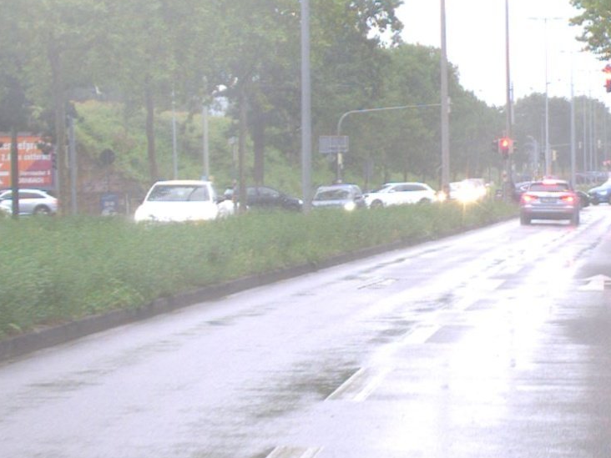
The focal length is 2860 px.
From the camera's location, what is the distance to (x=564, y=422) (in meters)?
16.3

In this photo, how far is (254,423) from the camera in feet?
53.4

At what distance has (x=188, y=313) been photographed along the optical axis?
90.7 ft

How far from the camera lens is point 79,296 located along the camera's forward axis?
2495cm

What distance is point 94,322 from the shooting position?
2492 cm

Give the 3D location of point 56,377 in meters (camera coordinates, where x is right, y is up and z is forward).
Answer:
(-1.66, -0.99, 19.28)

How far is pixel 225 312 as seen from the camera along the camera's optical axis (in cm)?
2766

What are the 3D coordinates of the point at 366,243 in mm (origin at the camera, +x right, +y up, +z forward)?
(1022, -241, 47709)

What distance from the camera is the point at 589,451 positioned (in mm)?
14574

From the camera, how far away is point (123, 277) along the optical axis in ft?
88.9

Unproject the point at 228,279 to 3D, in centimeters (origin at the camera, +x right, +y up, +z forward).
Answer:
(-88, -58, 3279)

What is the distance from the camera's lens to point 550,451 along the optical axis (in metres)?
14.6

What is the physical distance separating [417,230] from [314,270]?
1831cm
